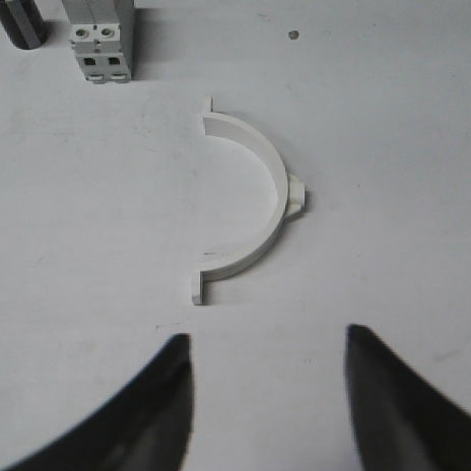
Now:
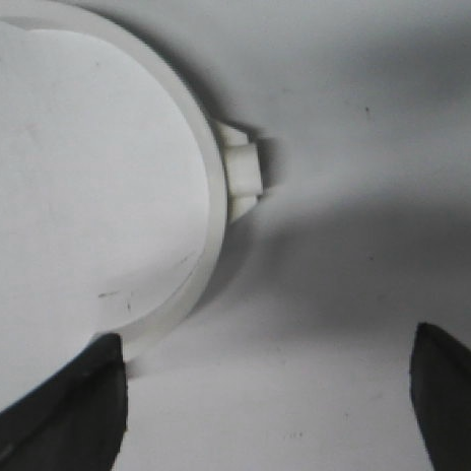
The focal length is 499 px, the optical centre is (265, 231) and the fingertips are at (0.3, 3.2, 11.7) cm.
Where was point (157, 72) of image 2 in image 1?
[264, 153]
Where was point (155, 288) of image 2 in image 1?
[236, 253]
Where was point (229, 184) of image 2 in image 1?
[289, 195]
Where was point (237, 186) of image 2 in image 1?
[292, 197]
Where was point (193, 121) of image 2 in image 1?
[277, 171]
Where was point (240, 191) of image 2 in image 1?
[293, 199]
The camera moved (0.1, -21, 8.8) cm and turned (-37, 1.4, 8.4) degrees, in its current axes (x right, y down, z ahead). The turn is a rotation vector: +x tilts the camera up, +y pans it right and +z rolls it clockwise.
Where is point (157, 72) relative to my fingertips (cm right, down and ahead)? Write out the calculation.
In image 1: (264, 153)
Lens distortion: small
Without the rotation = (264, 153) rotated by (37, -1.4, -8.4) degrees = (201, -279)
Shift in y = -279 - 72 = -351 px
Pixels from centre = -279 - 231 = -510 px
Depth = (focal length * move down - pixels from centre * move ahead) / shift = (499 * (-21) - (-510) * 8.8) / (-351) = (-10479 - (-4488)) / (-351) = -5991 / (-351) = 17.1 cm
Right of the camera = (x - centre x) * depth / focal length = (157 - 265) * 17.1 / 499 = -3.7 cm
Down from the camera = (y - centre y) * depth / focal length = (72 - 231) * 17.1 / 499 = -5.4 cm
From the fingertips = (right, down, depth) - fingertips = (-3.7, -5.4, 17.1) - (0.3, 3.2, 11.7) = (-4.0, -8.6, 5.4) cm
Would the fingertips close on that exact spot? no
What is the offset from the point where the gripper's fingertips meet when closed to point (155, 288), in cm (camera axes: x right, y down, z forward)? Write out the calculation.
In image 1: (236, 253)
Lens distortion: small
Without the rotation = (236, 253) rotated by (37, -1.4, -8.4) degrees = (192, -104)
Shift in y = -104 - 288 = -392 px
Pixels from centre = -104 - 231 = -335 px
Depth = (focal length * move down - pixels from centre * move ahead) / shift = (499 * (-21) - (-335) * 8.8) / (-392) = (-10479 - (-2948)) / (-392) = -7531 / (-392) = 19.2 cm
Right of the camera = (x - centre x) * depth / focal length = (155 - 265) * 19.2 / 499 = -4.2 cm
Down from the camera = (y - centre y) * depth / focal length = (288 - 231) * 19.2 / 499 = 2.2 cm
From the fingertips = (right, down, depth) - fingertips = (-4.2, 2.2, 19.2) - (0.3, 3.2, 11.7) = (-4.5, -1.0, 7.5) cm
Would the fingertips close on that exact spot? no
